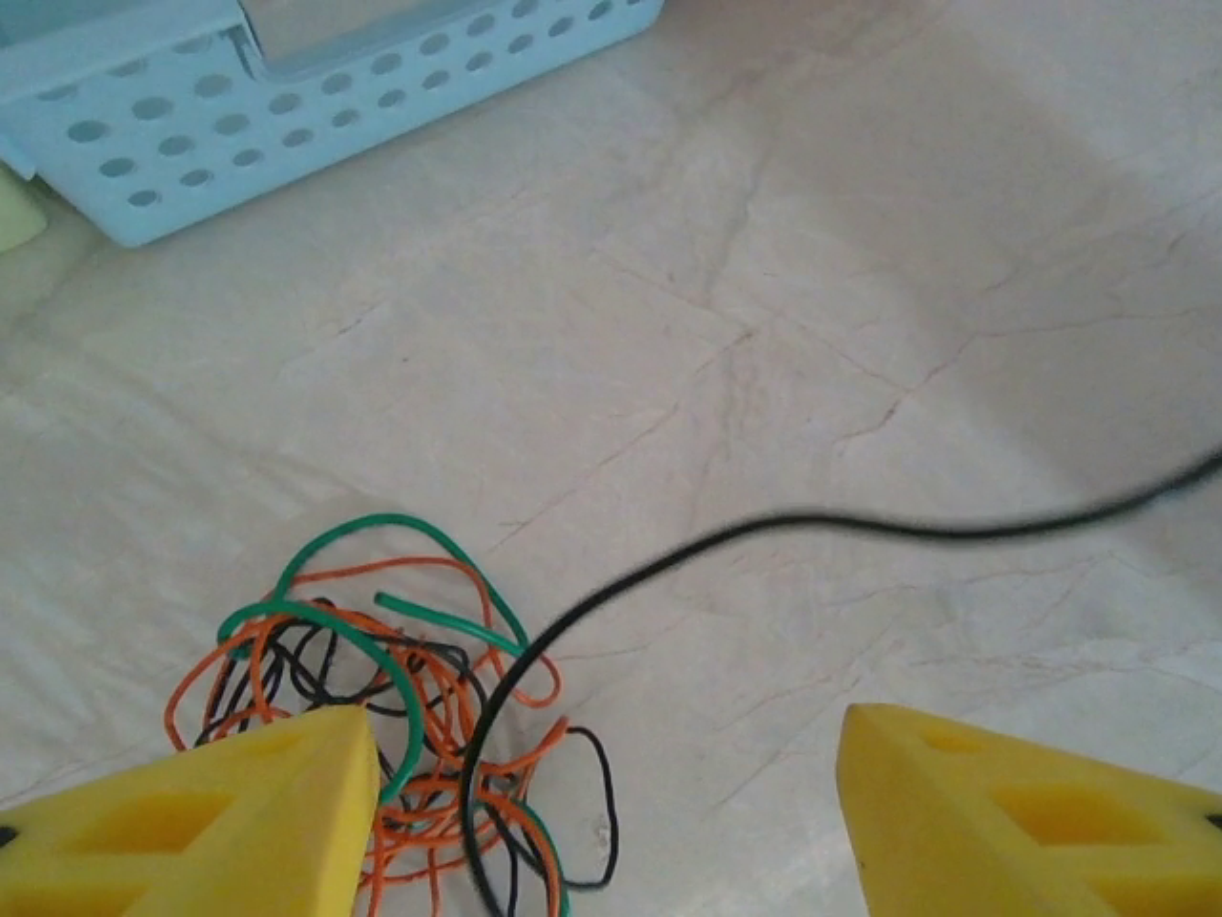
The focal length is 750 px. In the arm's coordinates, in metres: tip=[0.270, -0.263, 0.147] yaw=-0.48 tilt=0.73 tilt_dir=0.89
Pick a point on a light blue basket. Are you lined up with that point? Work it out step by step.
Light blue basket: pixel (146, 106)
Going straight down, the gripper lands at: (525, 697)
Error right in the picture ≈ -0.096 m
Error up in the picture ≈ 0.134 m
Picture right, in the arm's axes = (cos(yaw), sin(yaw)) = (cos(-0.48), sin(-0.48)) = (0.887, -0.462)
Picture up, in the arm's axes = (-sin(yaw), cos(yaw)) = (0.462, 0.887)
Move = error right × picture right + error up × picture up = -0.096 × (0.887, -0.462) + 0.134 × (0.462, 0.887) = (-0.023, 0.163) m
New position = tip + move = (0.270, -0.263) + (-0.023, 0.163) = (0.247, -0.100) m
Length of the move = √((-0.023)² + 0.163²) = 0.165 m
Lined up (within 0.02 m)? 0.165 ≥ 0.02, so no
